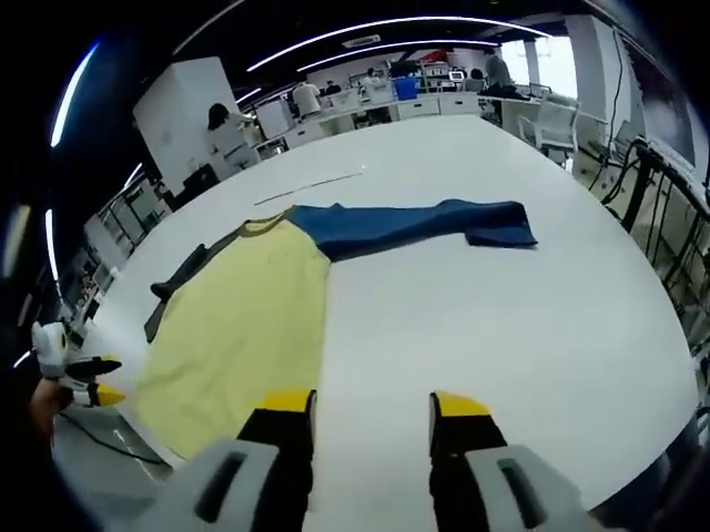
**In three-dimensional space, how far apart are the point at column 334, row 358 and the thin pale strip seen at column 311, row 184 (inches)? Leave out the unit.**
17.5

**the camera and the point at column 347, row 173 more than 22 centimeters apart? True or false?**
true

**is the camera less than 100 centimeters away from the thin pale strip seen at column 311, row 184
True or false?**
true

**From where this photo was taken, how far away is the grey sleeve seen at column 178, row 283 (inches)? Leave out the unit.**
14.2

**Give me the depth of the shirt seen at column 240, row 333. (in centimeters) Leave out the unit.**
24.3

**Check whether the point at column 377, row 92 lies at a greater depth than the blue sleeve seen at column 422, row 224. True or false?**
true

